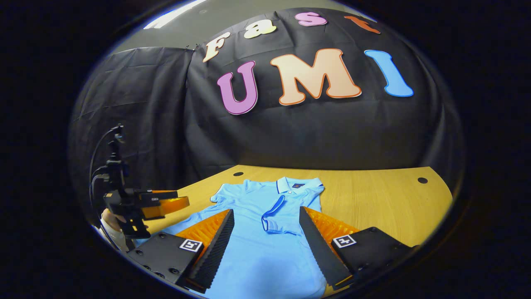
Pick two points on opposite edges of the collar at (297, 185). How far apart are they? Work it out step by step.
Actual size ≈ 15.8 cm
Edges: (276, 185), (322, 185)
Apparent size = 322 − 276 = 46 px
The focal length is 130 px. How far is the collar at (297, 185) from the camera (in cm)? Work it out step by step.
Distance = focal length × actual size / apparent size = 130 × 15.8 / 46 = 44.7 cm
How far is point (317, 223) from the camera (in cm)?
9.9
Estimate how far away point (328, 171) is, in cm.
52.0
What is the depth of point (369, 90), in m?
0.35
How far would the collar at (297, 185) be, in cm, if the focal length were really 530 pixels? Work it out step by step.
Distance = focal length × actual size / apparent size = 530 × 15.8 / 46 = 182.0 cm
